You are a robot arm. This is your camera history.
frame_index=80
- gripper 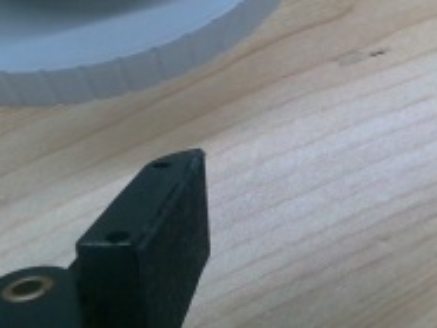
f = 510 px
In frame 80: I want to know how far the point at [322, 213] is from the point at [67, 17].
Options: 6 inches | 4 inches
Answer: 4 inches
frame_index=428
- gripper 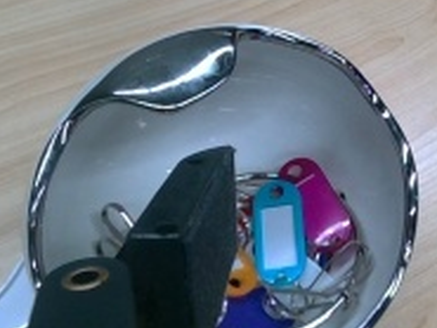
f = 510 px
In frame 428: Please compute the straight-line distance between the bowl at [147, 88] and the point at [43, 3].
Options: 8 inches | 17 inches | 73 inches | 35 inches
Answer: 8 inches
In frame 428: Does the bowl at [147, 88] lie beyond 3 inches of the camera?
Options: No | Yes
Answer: Yes
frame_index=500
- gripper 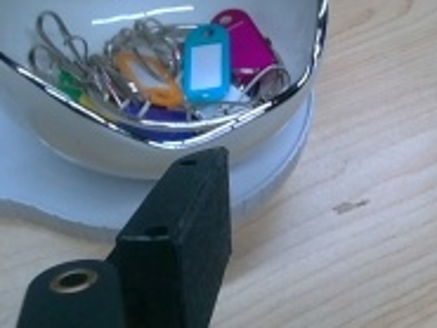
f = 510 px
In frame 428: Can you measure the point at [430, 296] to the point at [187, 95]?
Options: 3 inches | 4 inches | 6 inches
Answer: 6 inches
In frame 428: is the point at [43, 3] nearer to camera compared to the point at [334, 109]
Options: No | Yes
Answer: No
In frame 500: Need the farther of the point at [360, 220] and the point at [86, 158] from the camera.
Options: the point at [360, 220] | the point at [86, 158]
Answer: the point at [360, 220]
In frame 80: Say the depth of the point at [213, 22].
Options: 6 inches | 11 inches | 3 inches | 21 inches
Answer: 6 inches
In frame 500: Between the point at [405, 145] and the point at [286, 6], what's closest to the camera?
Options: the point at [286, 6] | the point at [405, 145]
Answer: the point at [286, 6]
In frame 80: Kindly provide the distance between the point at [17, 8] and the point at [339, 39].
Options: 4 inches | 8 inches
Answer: 4 inches
